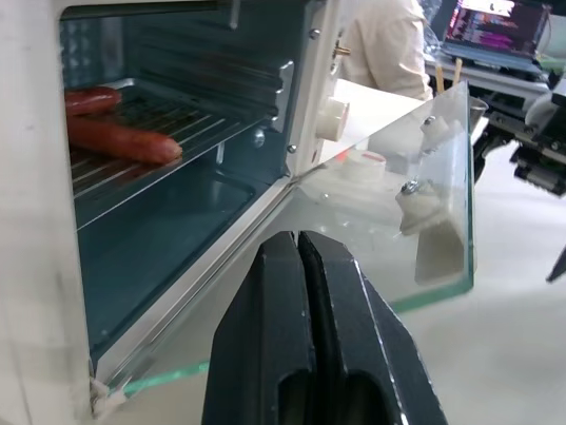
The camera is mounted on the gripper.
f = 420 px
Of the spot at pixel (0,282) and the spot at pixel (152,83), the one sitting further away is the spot at pixel (152,83).
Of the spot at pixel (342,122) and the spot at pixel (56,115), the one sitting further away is the spot at pixel (342,122).
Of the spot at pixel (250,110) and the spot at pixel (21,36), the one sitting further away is the spot at pixel (250,110).
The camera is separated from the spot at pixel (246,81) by 0.353m.
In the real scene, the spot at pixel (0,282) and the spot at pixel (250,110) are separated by 0.270m, point to point.
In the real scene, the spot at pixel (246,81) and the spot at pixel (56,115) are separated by 0.269m, point to point.
